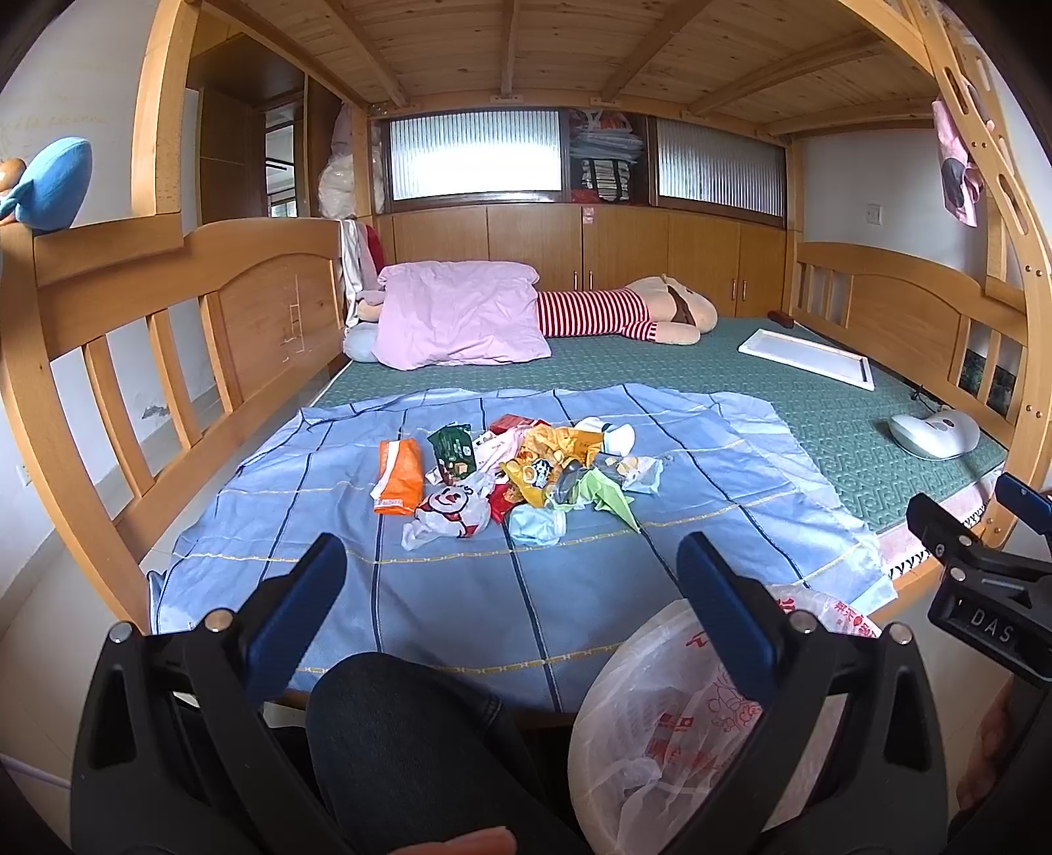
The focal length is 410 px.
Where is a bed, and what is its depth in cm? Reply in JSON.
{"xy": [847, 435], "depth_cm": 65.5}
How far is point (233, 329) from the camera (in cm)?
63.2
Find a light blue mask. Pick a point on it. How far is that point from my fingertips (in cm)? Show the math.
Where the fingertips would meet: at (509, 528), depth ~ 13.1 cm
Light blue mask: at (535, 525), depth ~ 46.0 cm
Ahead = object depth - fingertip depth = 46.0 - 13.1 = 32.9 cm
Right of the fingertips ~ 3.0 cm
Down from the fingertips ~ 8.4 cm
Total distance = sqrt(ahead**2 + right**2 + down**2) = sqrt(32.9**2 + 3.0**2 + 8.4**2) = 34.1 cm
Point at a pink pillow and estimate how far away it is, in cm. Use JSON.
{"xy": [461, 313], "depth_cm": 112.6}
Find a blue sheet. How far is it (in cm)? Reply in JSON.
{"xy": [408, 592], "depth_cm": 40.9}
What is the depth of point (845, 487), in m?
0.506
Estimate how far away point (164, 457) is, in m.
0.499
